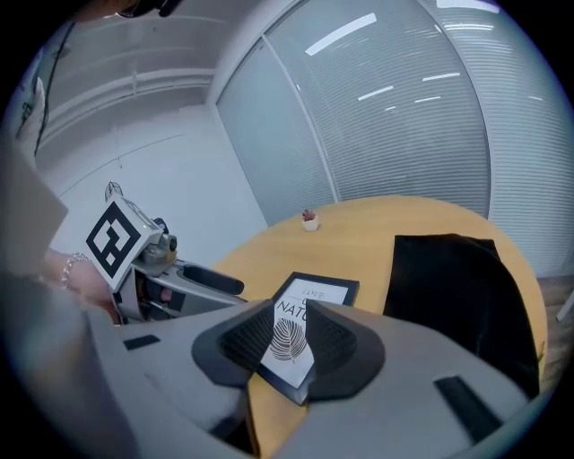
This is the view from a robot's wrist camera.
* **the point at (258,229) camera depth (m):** 1.926
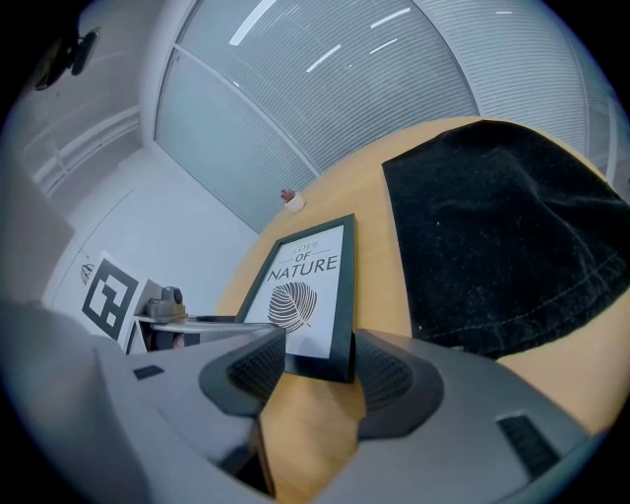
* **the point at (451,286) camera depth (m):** 0.077
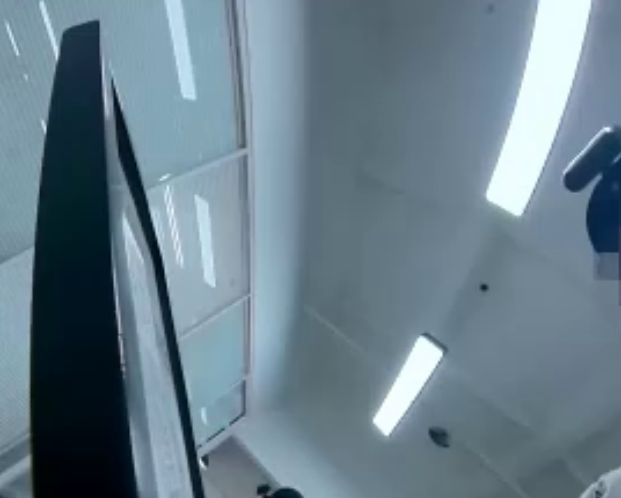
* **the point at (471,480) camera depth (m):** 3.395
